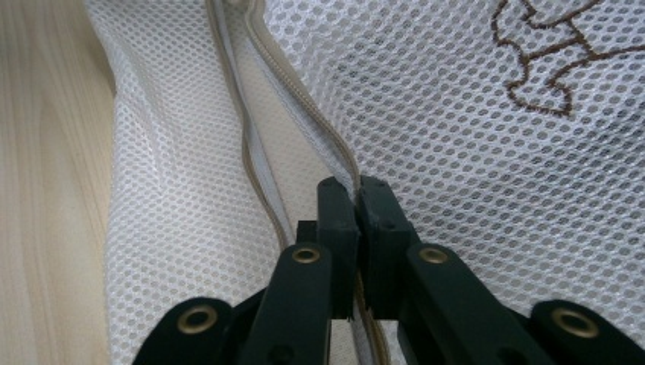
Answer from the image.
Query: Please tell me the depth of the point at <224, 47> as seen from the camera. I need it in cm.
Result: around 20.2cm
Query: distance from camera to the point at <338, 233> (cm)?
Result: around 7.9cm
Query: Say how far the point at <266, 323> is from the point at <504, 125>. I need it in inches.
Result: around 5.3in
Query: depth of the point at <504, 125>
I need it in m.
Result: around 0.143m
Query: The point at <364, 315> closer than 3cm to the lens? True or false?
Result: false
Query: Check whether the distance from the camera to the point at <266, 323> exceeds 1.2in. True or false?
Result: true
